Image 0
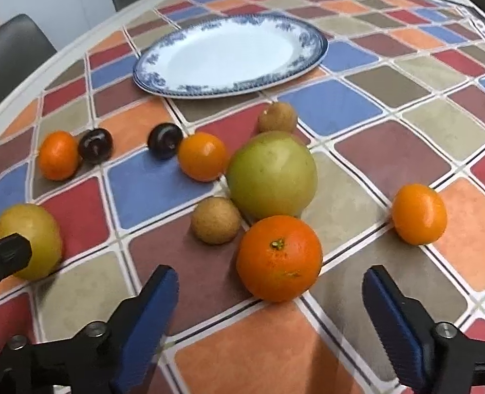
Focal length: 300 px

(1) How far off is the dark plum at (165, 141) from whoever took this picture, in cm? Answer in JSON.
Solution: {"estimate_cm": 20.4}
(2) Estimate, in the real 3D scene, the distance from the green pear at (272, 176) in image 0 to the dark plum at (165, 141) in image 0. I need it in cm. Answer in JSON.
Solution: {"estimate_cm": 9.7}
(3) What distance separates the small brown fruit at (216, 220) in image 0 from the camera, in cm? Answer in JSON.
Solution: {"estimate_cm": 15.4}
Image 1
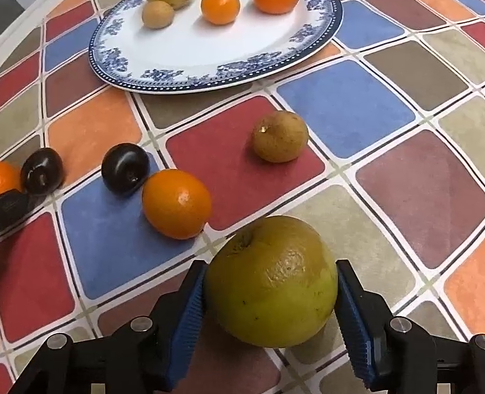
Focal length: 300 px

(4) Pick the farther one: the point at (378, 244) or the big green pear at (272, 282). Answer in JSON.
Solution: {"estimate": "point at (378, 244)"}
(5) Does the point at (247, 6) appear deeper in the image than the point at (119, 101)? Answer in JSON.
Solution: {"estimate": true}
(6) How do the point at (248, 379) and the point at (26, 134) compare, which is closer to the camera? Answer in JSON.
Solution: {"estimate": "point at (248, 379)"}
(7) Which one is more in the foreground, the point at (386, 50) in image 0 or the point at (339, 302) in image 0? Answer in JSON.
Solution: {"estimate": "point at (339, 302) in image 0"}
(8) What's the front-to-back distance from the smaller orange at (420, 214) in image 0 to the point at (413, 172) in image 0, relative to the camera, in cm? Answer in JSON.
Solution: {"estimate_cm": 4.7}
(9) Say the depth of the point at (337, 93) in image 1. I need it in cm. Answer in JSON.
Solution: {"estimate_cm": 17.5}
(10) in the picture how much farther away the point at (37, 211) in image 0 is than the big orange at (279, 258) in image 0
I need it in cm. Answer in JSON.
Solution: {"estimate_cm": 3.0}
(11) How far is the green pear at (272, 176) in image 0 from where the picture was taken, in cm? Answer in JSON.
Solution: {"estimate_cm": 14.2}
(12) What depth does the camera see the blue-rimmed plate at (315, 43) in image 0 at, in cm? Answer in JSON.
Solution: {"estimate_cm": 28.6}
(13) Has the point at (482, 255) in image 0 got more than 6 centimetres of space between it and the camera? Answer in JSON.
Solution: {"estimate": true}
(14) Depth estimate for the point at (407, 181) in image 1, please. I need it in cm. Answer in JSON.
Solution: {"estimate_cm": 14.5}
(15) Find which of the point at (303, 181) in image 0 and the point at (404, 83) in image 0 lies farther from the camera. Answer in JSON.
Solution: {"estimate": "point at (404, 83) in image 0"}
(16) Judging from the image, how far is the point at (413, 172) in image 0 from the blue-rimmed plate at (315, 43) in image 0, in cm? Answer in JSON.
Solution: {"estimate_cm": 18.6}
